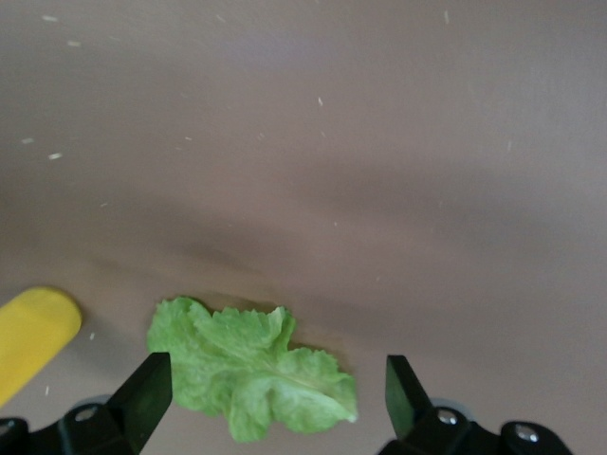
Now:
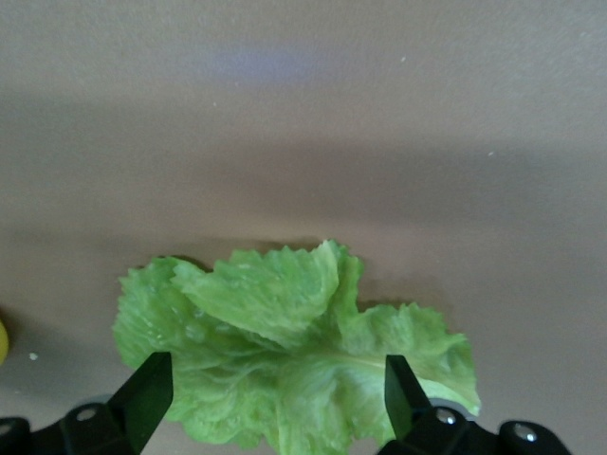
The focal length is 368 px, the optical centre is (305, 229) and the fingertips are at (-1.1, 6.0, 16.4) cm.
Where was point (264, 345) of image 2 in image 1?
[232, 357]
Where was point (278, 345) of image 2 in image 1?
[240, 359]
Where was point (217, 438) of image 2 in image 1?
[193, 406]
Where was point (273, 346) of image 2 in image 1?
[237, 359]
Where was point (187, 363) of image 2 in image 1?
[184, 359]
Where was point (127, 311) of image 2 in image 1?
[157, 324]
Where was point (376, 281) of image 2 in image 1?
[304, 333]
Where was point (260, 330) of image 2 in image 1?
[231, 350]
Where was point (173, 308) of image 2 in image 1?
[184, 328]
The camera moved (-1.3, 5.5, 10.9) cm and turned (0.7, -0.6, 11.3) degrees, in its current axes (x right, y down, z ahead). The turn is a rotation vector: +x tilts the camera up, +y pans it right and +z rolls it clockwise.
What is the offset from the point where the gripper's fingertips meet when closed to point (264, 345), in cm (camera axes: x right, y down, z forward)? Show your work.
In image 1: (232, 357)
Lens distortion: small
Without the rotation = (232, 357) rotated by (-0.7, 0.6, -11.3) degrees = (263, 373)
Shift in y = 373 - 345 = 28 px
Pixels from centre = 373 - 229 = 144 px
Depth = (focal length · move down - pixels from centre · move ahead) / shift = (368 · 5.5 - 144 · 10.9) / 28 = (2024 - 1569.6) / 28 = 454.4 / 28 = 16.2 cm
Right of the camera = (x - centre x) · depth / focal length = (264 - 305) · 16.2 / 368 = -1.8 cm
Down from the camera = (y - centre y) · depth / focal length = (345 - 229) · 16.2 / 368 = 5.1 cm
Offset = (right, down, depth) - fingertips = (-1.8, 5.1, 16.2) - (-1.1, 6.0, 16.4) = (-0.7, -0.9, -0.2) cm
Between the fingers? yes
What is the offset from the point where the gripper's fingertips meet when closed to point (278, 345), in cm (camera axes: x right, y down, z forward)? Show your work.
In image 1: (240, 359)
Lens distortion: small
Without the rotation = (240, 359) rotated by (-0.7, 0.6, -11.3) degrees = (271, 374)
Shift in y = 374 - 345 = 29 px
Pixels from centre = 374 - 229 = 145 px
Depth = (focal length · move down - pixels from centre · move ahead) / shift = (368 · 5.5 - 145 · 10.9) / 29 = (2024 - 1580.5) / 29 = 443.5 / 29 = 15.3 cm
Right of the camera = (x - centre x) · depth / focal length = (278 - 305) · 15.3 / 368 = -1.1 cm
Down from the camera = (y - centre y) · depth / focal length = (345 - 229) · 15.3 / 368 = 4.8 cm
Offset = (right, down, depth) - fingertips = (-1.1, 4.8, 15.3) - (-1.1, 6.0, 16.4) = (0.0, -1.2, -1.1) cm
Between the fingers? maybe
